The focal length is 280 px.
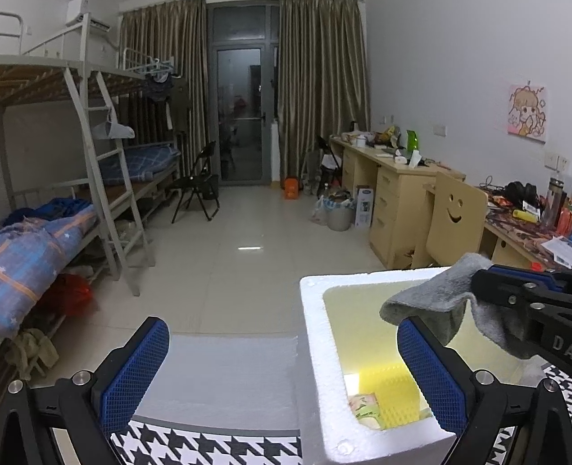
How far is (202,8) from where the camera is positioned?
8.594 ft

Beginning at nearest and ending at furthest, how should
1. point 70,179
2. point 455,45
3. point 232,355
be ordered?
point 232,355
point 455,45
point 70,179

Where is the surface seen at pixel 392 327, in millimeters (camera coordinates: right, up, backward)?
(112, -100, -266)

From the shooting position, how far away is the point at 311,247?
7.318 feet

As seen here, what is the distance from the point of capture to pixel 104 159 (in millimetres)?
2626

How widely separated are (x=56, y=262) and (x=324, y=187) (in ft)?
8.461

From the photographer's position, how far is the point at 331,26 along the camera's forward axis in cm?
286.2

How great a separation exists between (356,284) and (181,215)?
2.851 metres

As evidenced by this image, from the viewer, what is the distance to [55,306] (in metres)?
1.152

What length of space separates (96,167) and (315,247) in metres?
1.690

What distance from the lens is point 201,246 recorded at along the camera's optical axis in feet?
7.290

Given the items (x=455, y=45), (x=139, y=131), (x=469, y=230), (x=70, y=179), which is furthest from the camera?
(x=139, y=131)

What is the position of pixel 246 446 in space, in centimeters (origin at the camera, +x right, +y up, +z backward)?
(-4.2, -23.0, -23.2)

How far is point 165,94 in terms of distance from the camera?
229.0 centimetres

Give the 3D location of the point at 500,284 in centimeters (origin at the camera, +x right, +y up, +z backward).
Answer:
(12.3, -2.9, -12.3)

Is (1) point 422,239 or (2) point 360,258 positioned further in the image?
(2) point 360,258

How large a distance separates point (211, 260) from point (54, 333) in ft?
4.135

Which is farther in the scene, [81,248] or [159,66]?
[159,66]

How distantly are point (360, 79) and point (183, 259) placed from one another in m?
3.072

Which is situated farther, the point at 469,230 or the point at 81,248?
the point at 81,248

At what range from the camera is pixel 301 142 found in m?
3.455

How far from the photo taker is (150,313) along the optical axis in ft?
4.757

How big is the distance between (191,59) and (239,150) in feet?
4.704
